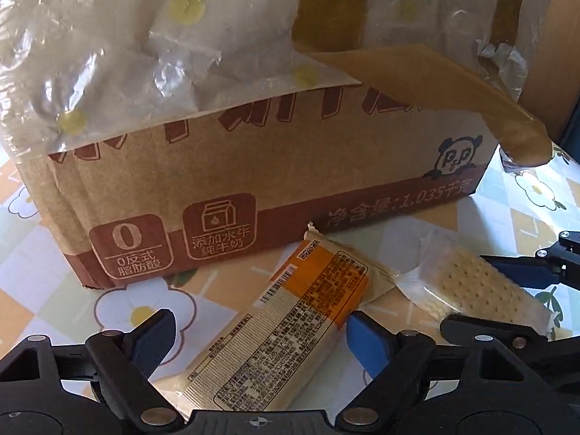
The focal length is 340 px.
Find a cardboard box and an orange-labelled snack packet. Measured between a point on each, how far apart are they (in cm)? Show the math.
Cardboard box: at (266, 182), depth ≈ 15.5 cm
Orange-labelled snack packet: at (288, 328), depth ≈ 13.9 cm
Offset in the image plane ≈ 6.3 cm
Depth offset = 15.5 - 13.9 = 1.6 cm
Total distance = √(offset in the image plane² + depth offset²) = √(6.3² + 1.6²) = 6.5 cm
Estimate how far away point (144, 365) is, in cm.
10.2
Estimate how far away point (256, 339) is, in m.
0.135
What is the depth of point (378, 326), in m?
0.120
